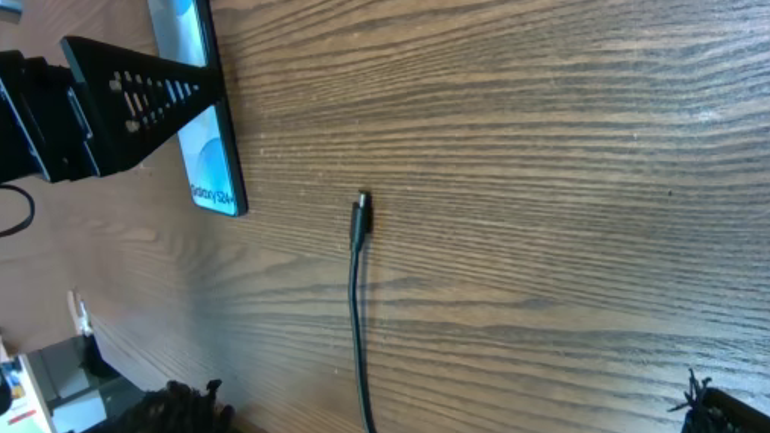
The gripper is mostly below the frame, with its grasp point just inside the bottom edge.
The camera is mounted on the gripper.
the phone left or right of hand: left
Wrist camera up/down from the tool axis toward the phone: up
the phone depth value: 32.3 cm
